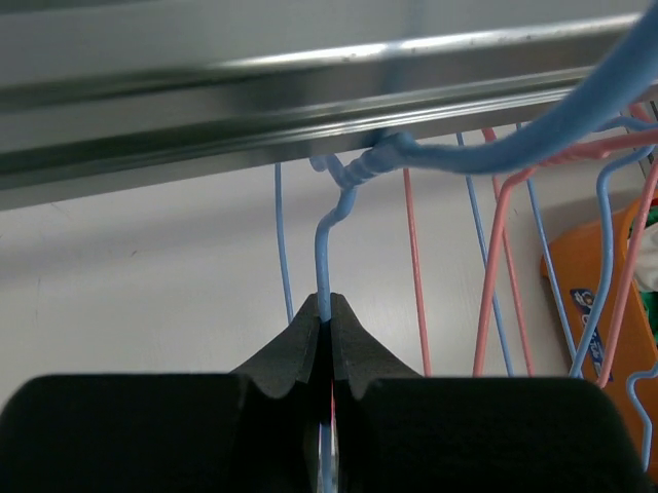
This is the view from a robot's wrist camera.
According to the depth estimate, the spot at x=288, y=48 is seven centimetres from the camera.
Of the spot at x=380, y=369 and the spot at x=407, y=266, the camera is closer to the spot at x=380, y=369.
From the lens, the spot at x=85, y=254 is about fifty-one centimetres away.
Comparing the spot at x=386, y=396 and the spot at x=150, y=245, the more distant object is the spot at x=150, y=245.
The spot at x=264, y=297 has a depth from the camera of fifty-three centimetres.
